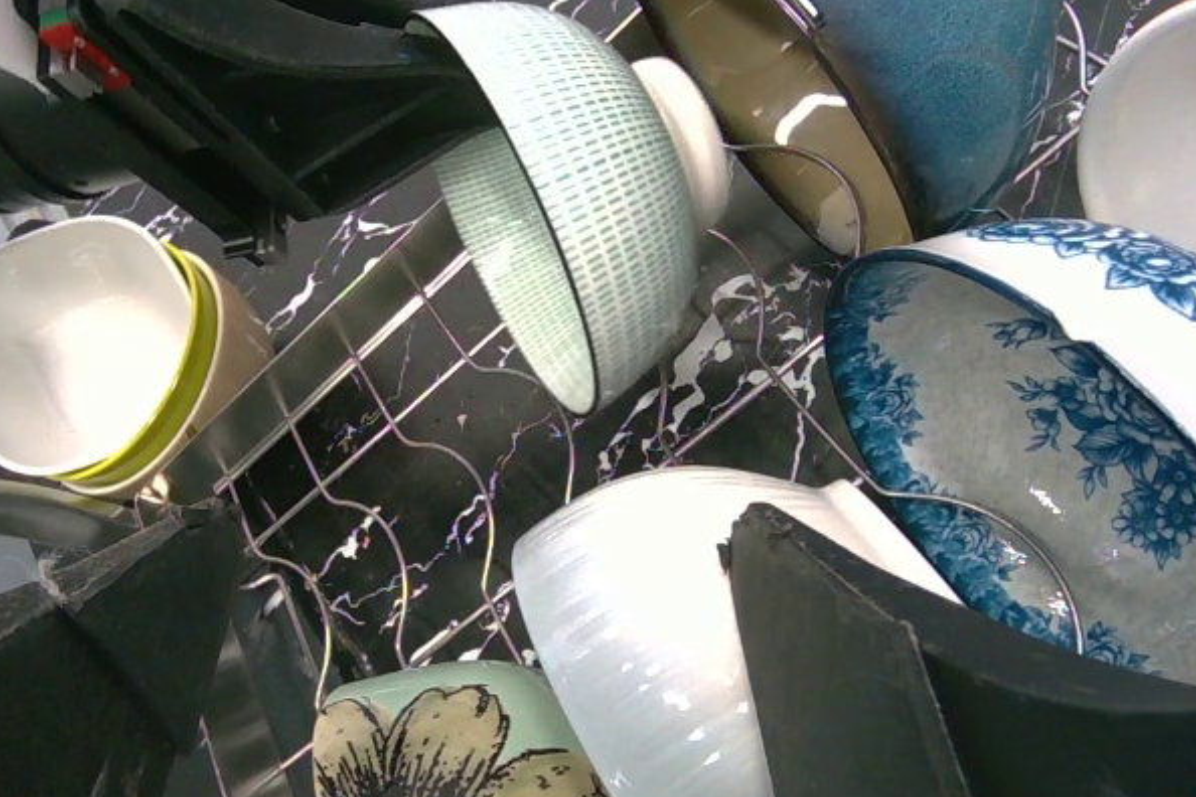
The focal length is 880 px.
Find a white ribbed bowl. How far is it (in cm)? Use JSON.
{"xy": [562, 184], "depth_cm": 18.5}
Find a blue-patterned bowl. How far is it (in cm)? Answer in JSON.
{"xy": [1084, 387], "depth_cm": 20.5}
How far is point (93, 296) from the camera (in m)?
0.39
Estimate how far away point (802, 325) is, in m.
0.31
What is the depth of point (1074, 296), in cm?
13.9
